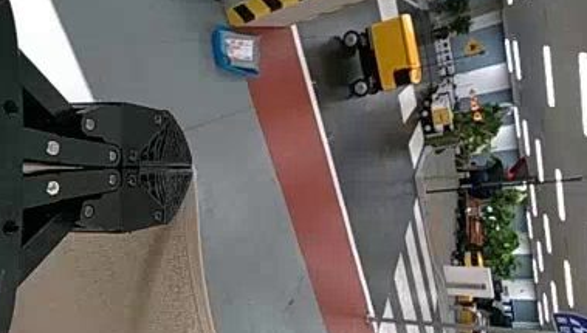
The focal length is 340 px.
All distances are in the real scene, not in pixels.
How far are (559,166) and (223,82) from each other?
26.371 feet

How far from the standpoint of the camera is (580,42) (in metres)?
4.78

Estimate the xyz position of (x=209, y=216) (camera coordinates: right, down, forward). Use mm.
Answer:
(-410, 244, 1661)

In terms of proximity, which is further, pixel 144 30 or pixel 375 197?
pixel 375 197

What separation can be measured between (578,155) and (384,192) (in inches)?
155.06

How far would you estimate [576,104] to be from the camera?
5.36m

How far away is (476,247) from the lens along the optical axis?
9444 mm

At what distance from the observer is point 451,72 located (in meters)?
13.52

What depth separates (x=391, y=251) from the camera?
4.37 m

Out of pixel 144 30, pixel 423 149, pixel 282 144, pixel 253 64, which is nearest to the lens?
pixel 144 30

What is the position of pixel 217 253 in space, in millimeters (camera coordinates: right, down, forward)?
(-376, 431, 1674)

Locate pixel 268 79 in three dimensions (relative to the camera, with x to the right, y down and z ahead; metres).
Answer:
(-0.170, -0.597, 2.319)

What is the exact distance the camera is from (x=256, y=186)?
6.649 feet

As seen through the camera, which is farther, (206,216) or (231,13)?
(231,13)

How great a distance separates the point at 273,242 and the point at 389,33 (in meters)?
2.62

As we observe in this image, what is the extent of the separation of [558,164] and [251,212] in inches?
317.65

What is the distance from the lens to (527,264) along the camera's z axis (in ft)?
38.17

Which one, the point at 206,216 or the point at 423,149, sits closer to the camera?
the point at 206,216

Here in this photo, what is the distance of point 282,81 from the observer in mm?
2488

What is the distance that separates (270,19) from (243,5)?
323 mm

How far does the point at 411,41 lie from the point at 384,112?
1.68m

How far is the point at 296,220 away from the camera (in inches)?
93.77

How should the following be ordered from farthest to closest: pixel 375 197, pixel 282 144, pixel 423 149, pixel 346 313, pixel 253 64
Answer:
pixel 423 149, pixel 375 197, pixel 346 313, pixel 282 144, pixel 253 64
